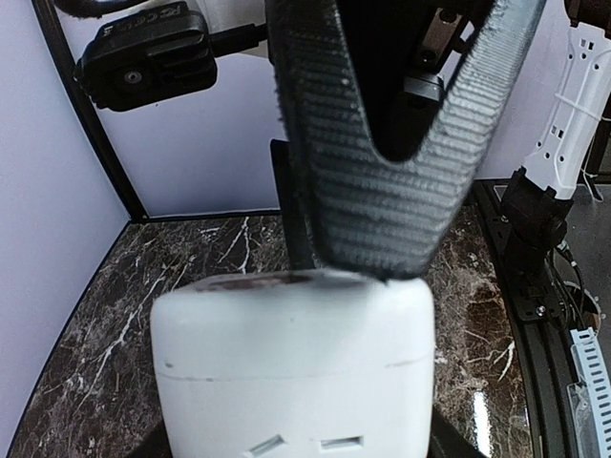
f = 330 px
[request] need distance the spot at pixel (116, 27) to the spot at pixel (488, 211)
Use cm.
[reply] 56.8 cm
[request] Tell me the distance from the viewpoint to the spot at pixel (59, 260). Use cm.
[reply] 50.8 cm
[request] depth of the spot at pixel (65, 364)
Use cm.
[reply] 41.6 cm
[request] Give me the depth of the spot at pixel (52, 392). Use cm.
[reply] 37.6 cm
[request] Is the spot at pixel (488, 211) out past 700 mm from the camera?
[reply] no
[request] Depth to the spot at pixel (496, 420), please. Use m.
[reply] 0.267 m
